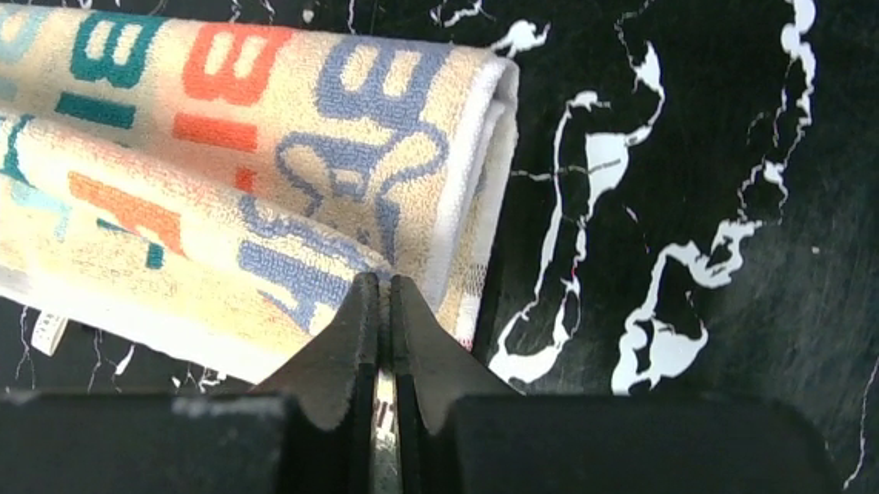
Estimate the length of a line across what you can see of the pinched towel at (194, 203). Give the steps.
Actual size ~ 12.7 cm
Edge pixels: (178, 357), (214, 24)
Size in the image = sqrt((214 - 178)**2 + (357 - 24)**2) = 335 px
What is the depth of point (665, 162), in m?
0.181
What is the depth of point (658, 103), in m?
0.181
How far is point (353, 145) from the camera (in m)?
0.180
